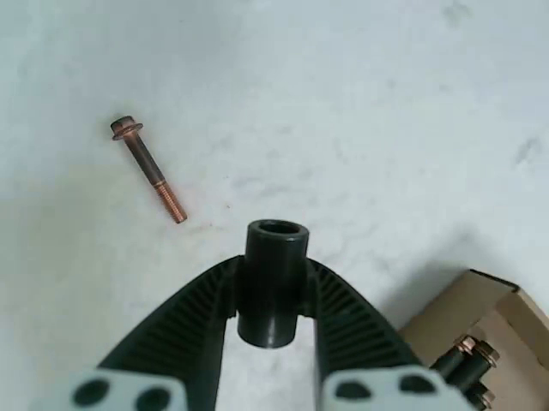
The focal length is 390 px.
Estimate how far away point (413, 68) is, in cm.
26.1
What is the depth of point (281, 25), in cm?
24.8
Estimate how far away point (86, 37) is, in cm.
23.6
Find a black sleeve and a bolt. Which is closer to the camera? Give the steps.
Black sleeve: at (274, 277), depth: about 11.8 cm
Bolt: at (147, 168), depth: about 23.4 cm
Depths: 11.8 < 23.4
Closer to the camera: black sleeve
